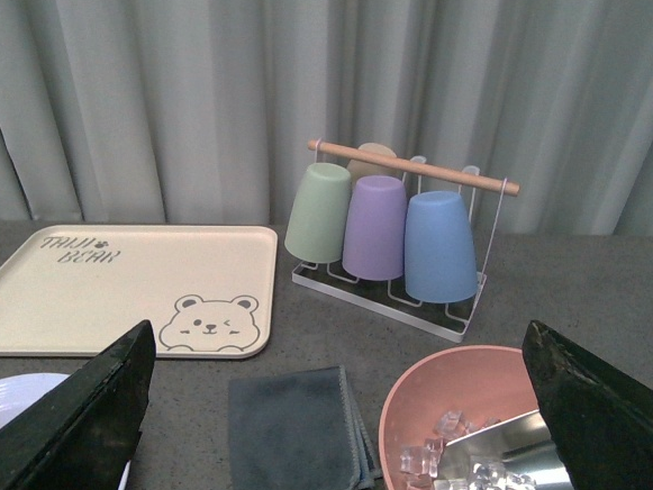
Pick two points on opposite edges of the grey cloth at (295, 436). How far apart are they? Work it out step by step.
Actual size: about 12.2 cm
Endpoints: (229, 445), (364, 427)
Size in the image = sqrt((364 - 229)^2 + (445 - 427)^2) = 136 px
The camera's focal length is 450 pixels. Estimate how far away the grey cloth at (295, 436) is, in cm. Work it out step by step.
Depth = focal length * actual size / size in the image = 450 * 12.2 / 136 = 40.4 cm
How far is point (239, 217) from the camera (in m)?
0.744
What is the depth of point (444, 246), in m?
0.462
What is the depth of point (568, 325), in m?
0.536
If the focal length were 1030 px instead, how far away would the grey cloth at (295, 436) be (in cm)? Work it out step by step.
Depth = focal length * actual size / size in the image = 1030 * 12.2 / 136 = 92.4 cm
